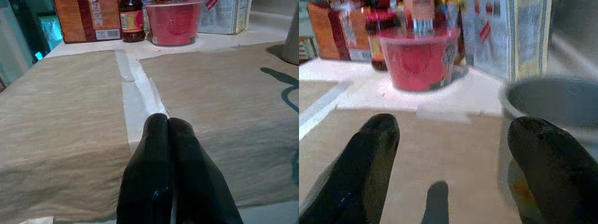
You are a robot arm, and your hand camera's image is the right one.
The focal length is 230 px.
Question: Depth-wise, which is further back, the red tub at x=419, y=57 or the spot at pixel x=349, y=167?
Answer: the red tub at x=419, y=57

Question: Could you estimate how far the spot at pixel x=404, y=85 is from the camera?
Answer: about 35.0 cm

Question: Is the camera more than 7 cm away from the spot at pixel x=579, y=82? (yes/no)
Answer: yes

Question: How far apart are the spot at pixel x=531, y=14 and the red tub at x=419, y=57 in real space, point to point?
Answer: about 17.2 cm

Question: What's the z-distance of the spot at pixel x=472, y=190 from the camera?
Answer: about 18.4 cm

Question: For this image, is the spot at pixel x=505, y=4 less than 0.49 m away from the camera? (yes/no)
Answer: yes

